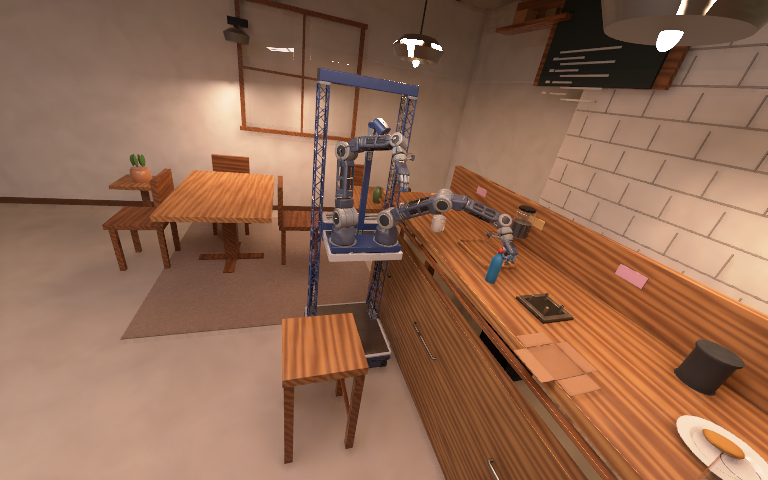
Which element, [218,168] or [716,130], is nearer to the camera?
[716,130]

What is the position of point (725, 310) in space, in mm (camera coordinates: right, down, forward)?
(1284, 265, 1103)

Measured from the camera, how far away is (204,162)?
13.404 ft

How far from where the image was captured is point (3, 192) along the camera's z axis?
11.801ft

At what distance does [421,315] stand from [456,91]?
4.055 m

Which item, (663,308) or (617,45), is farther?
(617,45)

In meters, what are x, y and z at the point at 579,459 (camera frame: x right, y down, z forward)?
(1.250, 1.403, 1.875)

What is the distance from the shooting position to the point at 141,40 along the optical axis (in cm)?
333.8

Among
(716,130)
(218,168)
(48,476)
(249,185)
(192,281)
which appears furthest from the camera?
(218,168)

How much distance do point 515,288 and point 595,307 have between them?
389 mm

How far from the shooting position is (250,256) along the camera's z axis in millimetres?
3337

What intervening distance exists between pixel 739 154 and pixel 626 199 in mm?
588

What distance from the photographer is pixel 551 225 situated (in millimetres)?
1812

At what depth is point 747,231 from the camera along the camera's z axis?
159.0 cm

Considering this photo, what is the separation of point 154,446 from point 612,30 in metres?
2.773

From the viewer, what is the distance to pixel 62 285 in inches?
100.49

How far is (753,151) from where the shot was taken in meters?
1.568

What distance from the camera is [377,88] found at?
1.656m

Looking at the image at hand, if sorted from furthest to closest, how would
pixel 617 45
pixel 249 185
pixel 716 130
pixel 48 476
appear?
pixel 249 185 > pixel 617 45 > pixel 716 130 > pixel 48 476

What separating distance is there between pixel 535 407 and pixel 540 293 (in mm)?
1215

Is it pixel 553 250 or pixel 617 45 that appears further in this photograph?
pixel 617 45

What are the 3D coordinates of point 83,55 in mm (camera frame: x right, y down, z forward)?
(-3337, -2049, 3257)

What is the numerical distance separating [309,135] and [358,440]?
3.784 meters
